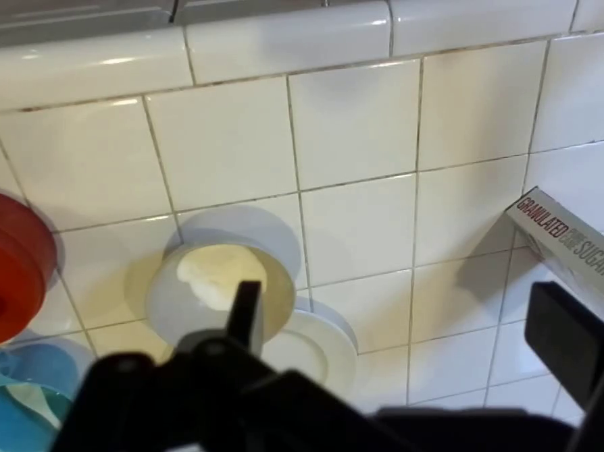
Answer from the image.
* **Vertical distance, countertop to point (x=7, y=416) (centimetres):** 3.6
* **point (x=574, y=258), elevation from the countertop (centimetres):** 9.5
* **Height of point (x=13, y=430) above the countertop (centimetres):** 4.6
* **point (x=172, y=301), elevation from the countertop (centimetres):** 2.8
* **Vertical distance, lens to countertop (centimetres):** 38.6
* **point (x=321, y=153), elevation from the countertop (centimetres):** 0.0
